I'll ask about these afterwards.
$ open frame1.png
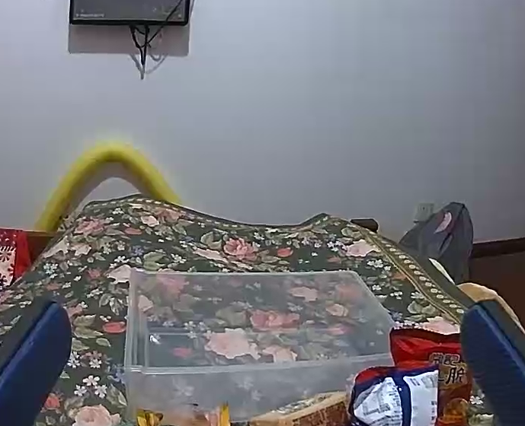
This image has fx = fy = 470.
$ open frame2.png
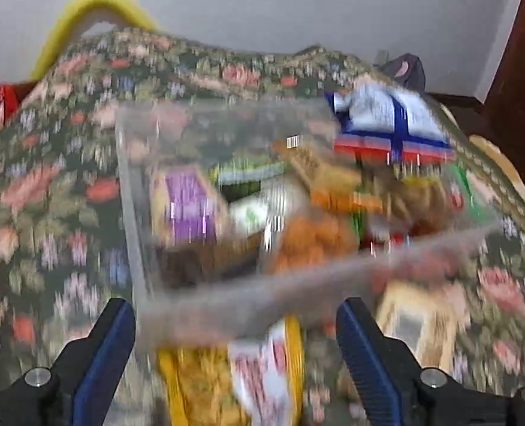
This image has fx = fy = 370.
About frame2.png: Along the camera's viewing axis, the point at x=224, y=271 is 0.21 meters out.
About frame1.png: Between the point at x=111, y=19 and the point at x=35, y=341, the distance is 1.50 meters.
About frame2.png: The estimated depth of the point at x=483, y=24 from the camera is 1.62 meters.
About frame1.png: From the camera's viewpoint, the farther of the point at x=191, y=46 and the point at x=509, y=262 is the point at x=509, y=262.
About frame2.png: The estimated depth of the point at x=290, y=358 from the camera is 0.19 meters.
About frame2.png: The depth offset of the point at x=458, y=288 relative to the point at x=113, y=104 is -0.11 meters.
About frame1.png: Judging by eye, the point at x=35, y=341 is 0.10 meters from the camera.
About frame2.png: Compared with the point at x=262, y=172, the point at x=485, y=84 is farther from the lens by 1.65 meters.
